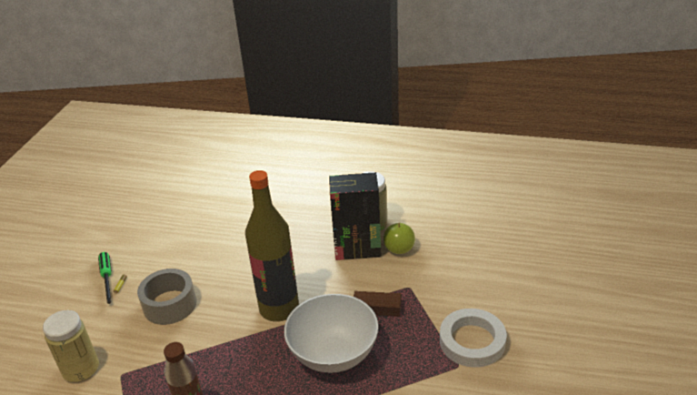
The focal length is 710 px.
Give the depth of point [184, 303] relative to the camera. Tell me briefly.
Close to 1.3 m.
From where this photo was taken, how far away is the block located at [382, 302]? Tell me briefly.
1.3 m from the camera.
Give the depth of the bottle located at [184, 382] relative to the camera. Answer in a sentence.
It's about 1.1 m away.
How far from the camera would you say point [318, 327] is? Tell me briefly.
Looks like 1.3 m.
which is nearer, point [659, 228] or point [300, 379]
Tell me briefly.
Point [300, 379].
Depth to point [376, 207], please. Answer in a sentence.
It's roughly 1.4 m from the lens.
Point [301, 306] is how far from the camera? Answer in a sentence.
It's about 1.2 m away.
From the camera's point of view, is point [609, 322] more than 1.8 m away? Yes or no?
No
